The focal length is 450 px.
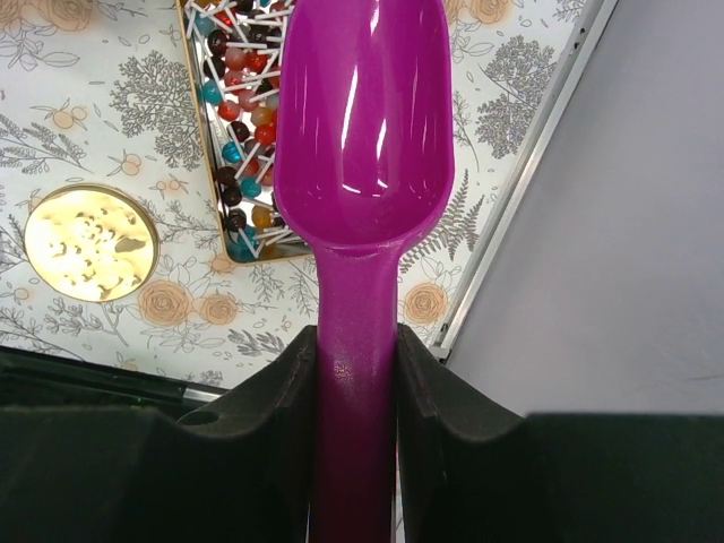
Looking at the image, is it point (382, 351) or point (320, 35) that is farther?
point (320, 35)

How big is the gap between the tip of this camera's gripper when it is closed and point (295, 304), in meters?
0.226

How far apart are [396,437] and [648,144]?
1.001ft

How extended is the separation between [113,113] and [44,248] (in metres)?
0.104

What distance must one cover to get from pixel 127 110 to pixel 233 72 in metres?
0.077

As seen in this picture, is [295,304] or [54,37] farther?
[295,304]

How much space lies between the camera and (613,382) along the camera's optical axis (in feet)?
0.961

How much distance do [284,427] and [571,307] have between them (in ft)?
1.050

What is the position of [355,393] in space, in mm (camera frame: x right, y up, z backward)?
(-2, -30, -116)

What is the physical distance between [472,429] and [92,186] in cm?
32.2

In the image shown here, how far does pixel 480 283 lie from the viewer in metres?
0.412

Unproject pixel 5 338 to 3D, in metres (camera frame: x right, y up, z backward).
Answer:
(-0.266, -0.046, -0.327)

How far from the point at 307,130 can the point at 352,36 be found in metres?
0.039

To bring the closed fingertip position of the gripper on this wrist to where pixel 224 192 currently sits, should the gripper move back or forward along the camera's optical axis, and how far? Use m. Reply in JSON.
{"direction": "forward", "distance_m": 0.163}

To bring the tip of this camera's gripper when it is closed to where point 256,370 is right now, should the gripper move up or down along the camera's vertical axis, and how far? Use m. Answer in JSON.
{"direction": "down", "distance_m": 0.062}

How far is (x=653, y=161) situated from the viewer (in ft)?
1.003

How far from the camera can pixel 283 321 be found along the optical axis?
1.220ft

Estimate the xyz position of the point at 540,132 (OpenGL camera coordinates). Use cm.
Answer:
(14.9, 12.0, -37.0)

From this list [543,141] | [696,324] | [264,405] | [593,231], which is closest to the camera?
[264,405]

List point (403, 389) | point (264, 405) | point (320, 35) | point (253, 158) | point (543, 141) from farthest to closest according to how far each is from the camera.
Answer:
point (543, 141)
point (253, 158)
point (320, 35)
point (403, 389)
point (264, 405)

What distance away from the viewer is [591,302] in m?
0.325

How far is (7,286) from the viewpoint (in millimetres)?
315

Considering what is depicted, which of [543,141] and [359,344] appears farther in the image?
[543,141]

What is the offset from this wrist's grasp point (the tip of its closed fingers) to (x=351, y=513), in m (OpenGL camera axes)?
(-0.001, -0.041, 0.036)

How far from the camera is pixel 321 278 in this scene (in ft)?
0.409

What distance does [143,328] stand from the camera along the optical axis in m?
0.348

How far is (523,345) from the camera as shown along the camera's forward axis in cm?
37.7
